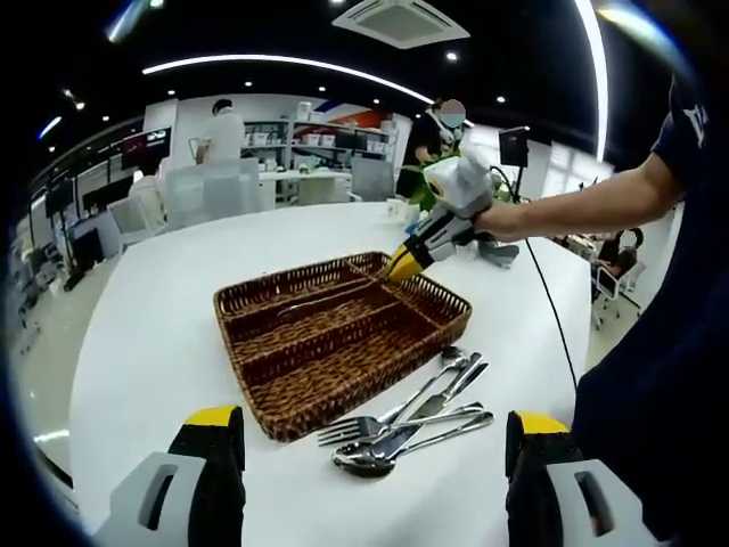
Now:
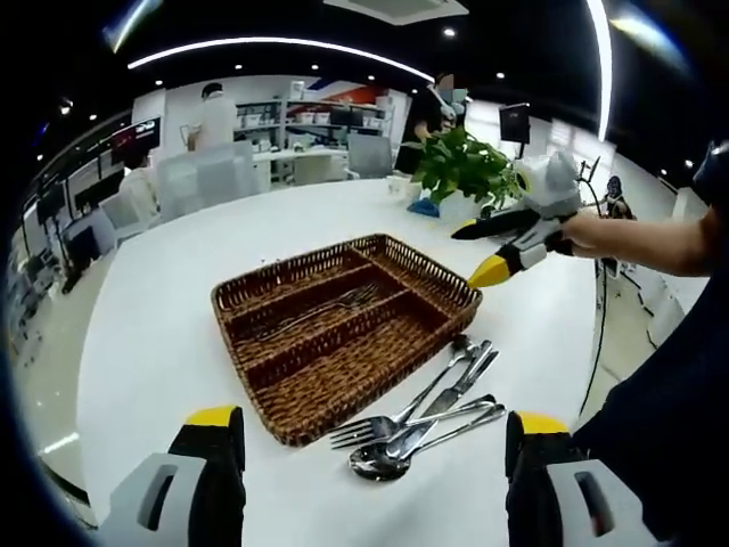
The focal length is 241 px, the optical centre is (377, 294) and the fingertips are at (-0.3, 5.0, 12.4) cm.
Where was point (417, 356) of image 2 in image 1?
[405, 362]
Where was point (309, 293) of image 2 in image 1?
[306, 302]
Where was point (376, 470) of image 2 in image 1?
[359, 466]
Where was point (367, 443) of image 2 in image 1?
[352, 441]
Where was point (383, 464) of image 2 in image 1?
[367, 462]
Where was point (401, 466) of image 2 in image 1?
[386, 466]
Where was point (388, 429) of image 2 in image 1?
[375, 429]
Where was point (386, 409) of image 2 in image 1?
[373, 411]
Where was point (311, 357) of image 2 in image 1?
[304, 360]
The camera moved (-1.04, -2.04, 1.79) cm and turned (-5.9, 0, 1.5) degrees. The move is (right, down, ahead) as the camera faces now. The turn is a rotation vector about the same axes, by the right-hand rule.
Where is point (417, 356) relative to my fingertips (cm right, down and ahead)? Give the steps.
Match in image 1: (405, 362)
Lens distortion: small
With the camera's turn undone = (405, 362) rotated by (5.9, 0, -1.5) degrees = (406, 335)
Parallax in y = 335 - 356 = -21 px
Pixels from centre = 335 - 294 = 41 px
Depth = (focal length * move down - pixels from centre * move ahead) / parallax = (241 * (-2.04) - 41 * 1.79) / (-21) = (-491.64 - 73.39) / (-21) = -565.03 / (-21) = 26.9 cm
Right of the camera ~ 4.6 cm
Down from the camera ~ 7.1 cm
Offset = (right, down, depth) - fingertips = (4.6, 7.1, 26.9) - (-0.3, 5.0, 12.4) = (4.9, 2.1, 14.5) cm
Between the fingers? no
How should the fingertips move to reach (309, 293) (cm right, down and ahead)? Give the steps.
Match in image 1: (306, 302)
Lens distortion: small
With the camera's turn undone = (306, 302) rotated by (5.9, 0, -1.5) degrees = (306, 279)
Parallax in y = 279 - 293 = -14 px
Pixels from centre = 279 - 294 = -15 px
Depth = (focal length * move down - pixels from centre * move ahead) / parallax = (241 * (-2.04) - (-15) * 1.79) / (-14) = (-491.64 - (-26.85)) / (-14) = -464.79 / (-14) = 33.2 cm
Right of the camera ~ -9.7 cm
Down from the camera ~ -0.2 cm
Offset = (right, down, depth) - fingertips = (-9.7, -0.2, 33.2) - (-0.3, 5.0, 12.4) = (-9.4, -5.2, 20.8) cm
Between the fingers? no
